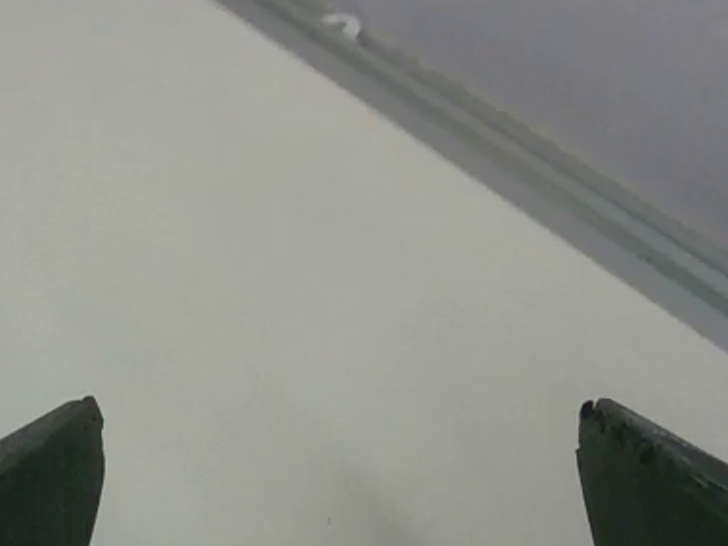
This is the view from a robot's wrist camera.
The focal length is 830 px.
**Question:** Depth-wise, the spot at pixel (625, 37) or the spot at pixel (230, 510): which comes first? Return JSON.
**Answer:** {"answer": "spot at pixel (230, 510)"}

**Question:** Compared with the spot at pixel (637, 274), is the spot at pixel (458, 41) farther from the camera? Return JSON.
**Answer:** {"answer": true}

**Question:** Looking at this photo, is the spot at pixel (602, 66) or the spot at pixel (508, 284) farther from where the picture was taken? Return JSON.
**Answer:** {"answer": "spot at pixel (602, 66)"}

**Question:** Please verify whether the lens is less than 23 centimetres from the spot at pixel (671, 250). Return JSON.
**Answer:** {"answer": false}

